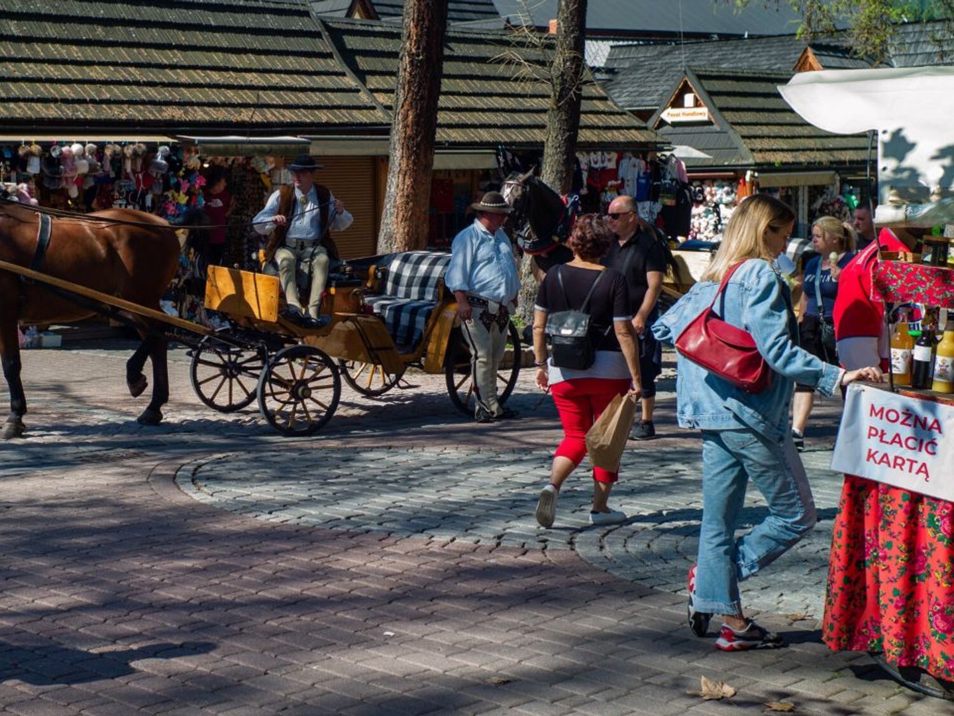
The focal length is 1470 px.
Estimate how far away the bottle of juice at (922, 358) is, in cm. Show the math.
Opposite edges: (929, 319), (919, 389)
Physical size ≈ 29.2 cm
Size in pixels = √((929 - 919)² + (389 - 319)²) = 71 px
Distance = focal length · physical size / size in pixels = 1470 · 29.2 / 71 = 604.6 cm
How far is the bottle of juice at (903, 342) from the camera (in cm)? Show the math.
Opposite edges: (904, 308), (897, 386)
Physical size ≈ 33.3 cm
Size in pixels = √((904 - 897)² + (386 - 308)²) = 78 px
Distance = focal length · physical size / size in pixels = 1470 · 33.3 / 78 = 627.6 cm
